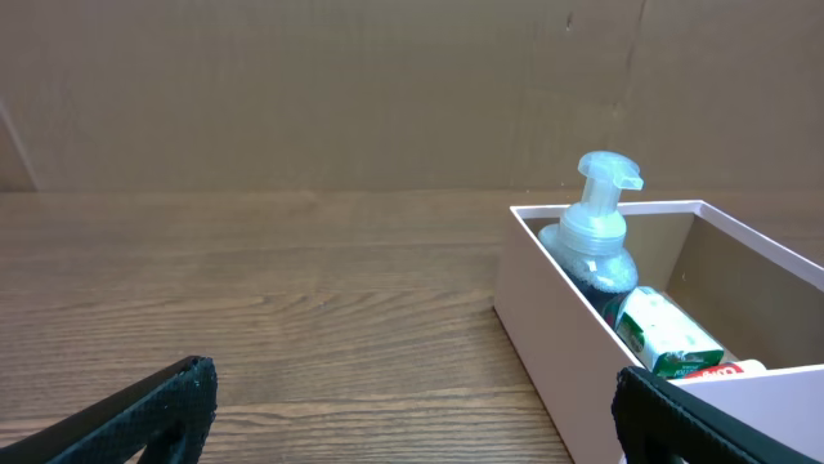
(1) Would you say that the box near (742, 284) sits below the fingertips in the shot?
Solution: no
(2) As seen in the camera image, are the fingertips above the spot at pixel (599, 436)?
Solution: yes
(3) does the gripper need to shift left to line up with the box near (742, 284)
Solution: no
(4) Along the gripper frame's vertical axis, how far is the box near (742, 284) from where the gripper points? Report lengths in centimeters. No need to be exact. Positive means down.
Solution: 11
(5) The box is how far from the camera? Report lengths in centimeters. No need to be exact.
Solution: 34
